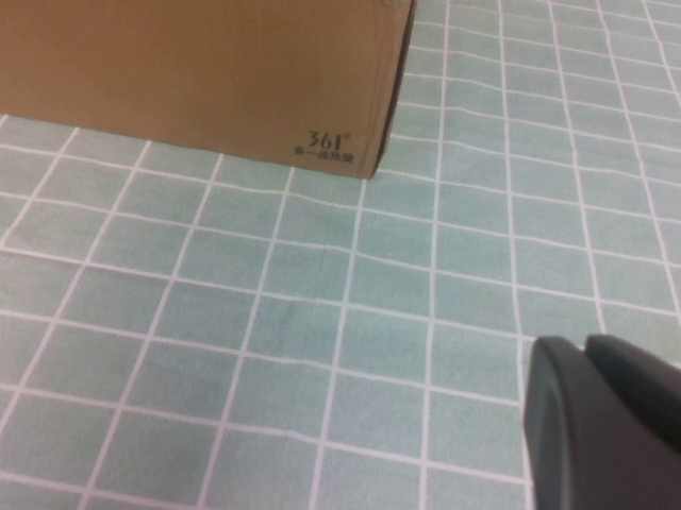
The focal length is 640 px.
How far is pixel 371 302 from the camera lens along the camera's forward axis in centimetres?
37.1

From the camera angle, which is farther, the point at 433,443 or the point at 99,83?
the point at 99,83

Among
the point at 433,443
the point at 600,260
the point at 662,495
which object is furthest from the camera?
the point at 600,260

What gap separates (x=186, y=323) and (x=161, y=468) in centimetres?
8.0

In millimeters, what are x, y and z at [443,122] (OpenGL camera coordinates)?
(78, 109, -483)

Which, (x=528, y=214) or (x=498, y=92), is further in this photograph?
(x=498, y=92)

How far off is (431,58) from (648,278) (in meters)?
0.250

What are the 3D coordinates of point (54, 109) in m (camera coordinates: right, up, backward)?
(-0.177, 0.099, -0.406)

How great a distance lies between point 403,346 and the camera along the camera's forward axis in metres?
0.354

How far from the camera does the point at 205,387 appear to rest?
32.8 centimetres

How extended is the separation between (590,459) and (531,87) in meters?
0.493

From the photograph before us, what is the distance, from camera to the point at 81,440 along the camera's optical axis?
1.000 ft

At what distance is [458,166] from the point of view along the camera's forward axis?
0.454 meters

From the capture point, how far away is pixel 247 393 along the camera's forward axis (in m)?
0.328

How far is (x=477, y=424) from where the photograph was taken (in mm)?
329

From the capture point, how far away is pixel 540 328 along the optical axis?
0.371 meters

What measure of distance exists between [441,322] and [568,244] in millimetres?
111

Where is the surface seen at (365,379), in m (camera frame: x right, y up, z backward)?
(0.014, -0.059, -0.339)

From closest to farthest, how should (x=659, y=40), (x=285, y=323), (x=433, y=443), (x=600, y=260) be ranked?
(x=433, y=443), (x=285, y=323), (x=600, y=260), (x=659, y=40)

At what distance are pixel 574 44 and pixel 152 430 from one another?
18.86 inches

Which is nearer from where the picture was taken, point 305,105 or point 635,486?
point 635,486

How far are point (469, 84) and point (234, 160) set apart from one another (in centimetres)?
20.8

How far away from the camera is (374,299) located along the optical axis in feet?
1.224
